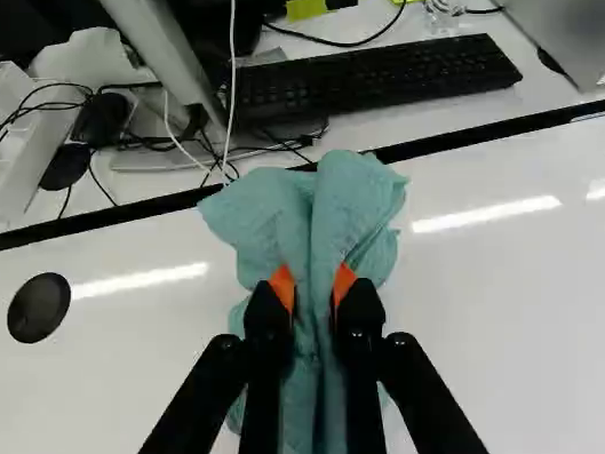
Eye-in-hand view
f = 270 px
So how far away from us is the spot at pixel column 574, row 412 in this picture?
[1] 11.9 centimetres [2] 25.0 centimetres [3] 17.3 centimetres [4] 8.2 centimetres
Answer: [2] 25.0 centimetres
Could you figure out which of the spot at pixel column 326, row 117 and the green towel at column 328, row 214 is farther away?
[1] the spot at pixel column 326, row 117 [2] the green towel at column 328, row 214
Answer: [1] the spot at pixel column 326, row 117
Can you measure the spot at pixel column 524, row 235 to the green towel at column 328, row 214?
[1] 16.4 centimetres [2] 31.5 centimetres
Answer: [2] 31.5 centimetres
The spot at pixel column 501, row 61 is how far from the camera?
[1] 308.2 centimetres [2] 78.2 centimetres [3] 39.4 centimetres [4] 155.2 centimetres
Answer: [3] 39.4 centimetres
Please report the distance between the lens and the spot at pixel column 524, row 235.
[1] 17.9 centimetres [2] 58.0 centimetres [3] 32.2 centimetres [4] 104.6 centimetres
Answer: [3] 32.2 centimetres
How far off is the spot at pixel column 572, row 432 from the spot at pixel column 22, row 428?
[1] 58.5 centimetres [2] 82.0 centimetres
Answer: [1] 58.5 centimetres
